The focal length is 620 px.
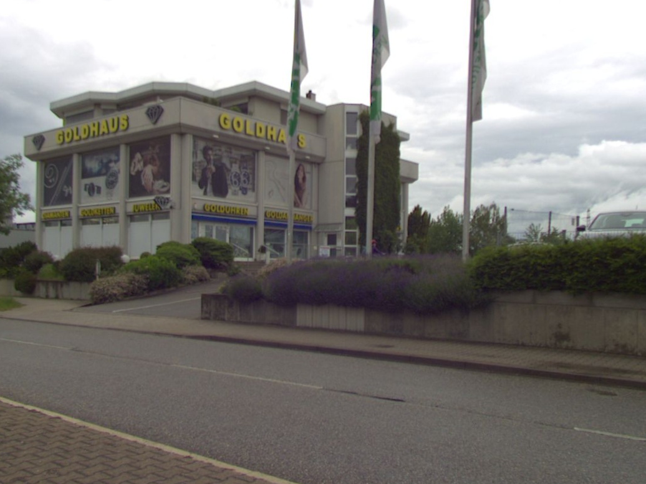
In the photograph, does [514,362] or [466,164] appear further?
[466,164]

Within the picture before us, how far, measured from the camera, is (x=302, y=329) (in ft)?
48.4

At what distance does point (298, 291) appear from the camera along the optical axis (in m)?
14.8

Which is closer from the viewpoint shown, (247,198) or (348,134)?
(247,198)

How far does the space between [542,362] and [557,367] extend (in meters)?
0.45

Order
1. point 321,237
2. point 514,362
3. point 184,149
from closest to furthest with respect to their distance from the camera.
point 514,362, point 184,149, point 321,237

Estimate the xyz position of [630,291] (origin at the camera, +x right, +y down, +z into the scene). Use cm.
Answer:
(518, 83, 1085)

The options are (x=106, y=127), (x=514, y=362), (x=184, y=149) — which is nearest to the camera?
(x=514, y=362)

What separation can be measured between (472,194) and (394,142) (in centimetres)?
3382

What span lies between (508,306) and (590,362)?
219 cm

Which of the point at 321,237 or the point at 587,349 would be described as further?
the point at 321,237

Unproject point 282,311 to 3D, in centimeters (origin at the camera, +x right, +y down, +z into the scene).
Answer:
(-102, 166, 1537)

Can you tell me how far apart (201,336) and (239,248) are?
2532 cm

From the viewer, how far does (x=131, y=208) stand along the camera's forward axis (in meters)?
37.1

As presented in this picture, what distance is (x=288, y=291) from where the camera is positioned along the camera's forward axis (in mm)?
14955

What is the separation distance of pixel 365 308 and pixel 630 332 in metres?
5.29

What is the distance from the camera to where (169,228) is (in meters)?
34.7

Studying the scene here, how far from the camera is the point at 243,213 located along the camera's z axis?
3835 cm

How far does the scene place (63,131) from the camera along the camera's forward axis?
4076 centimetres

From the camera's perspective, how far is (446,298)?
41.2ft

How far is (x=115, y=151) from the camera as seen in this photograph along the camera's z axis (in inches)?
1521

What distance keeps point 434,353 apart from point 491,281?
2.17 meters

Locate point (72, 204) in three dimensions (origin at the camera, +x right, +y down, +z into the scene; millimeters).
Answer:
(-16788, -2445, 40667)
